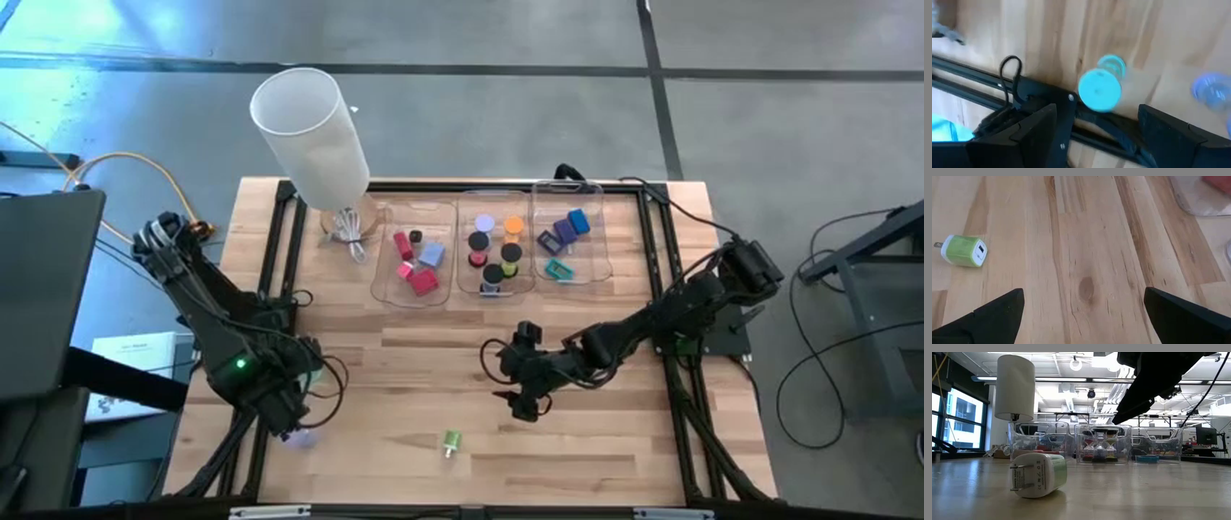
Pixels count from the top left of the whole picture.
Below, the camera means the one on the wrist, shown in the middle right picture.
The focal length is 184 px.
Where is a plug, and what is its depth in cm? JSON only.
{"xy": [964, 250], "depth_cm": 19.3}
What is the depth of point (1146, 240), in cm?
22.3
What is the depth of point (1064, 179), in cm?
27.0
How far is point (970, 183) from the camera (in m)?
0.273
